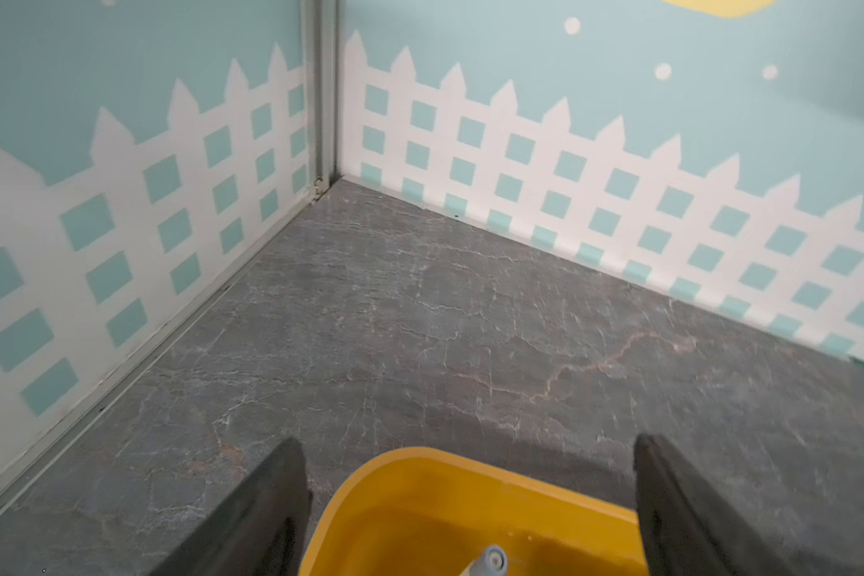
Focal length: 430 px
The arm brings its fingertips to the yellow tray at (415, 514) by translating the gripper 1.2 inches to the left, 6.9 inches down and 3.7 inches forward.
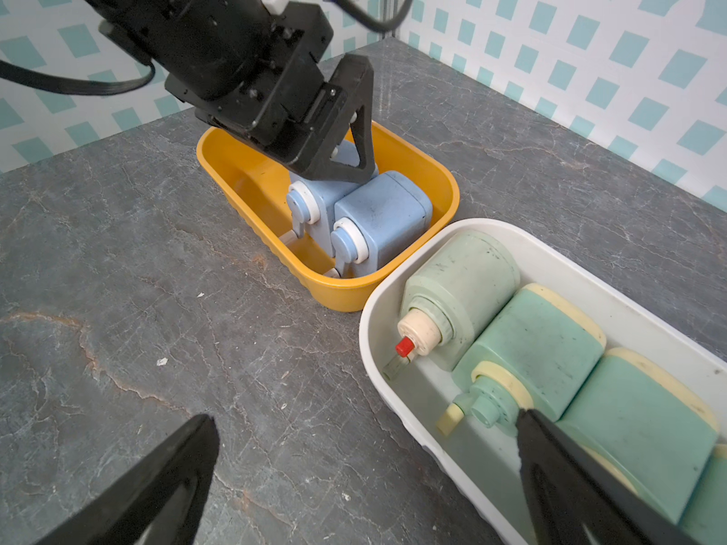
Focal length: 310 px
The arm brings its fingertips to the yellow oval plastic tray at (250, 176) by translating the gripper 5.4 inches to the left, 0.5 inches up and 11.9 inches forward.
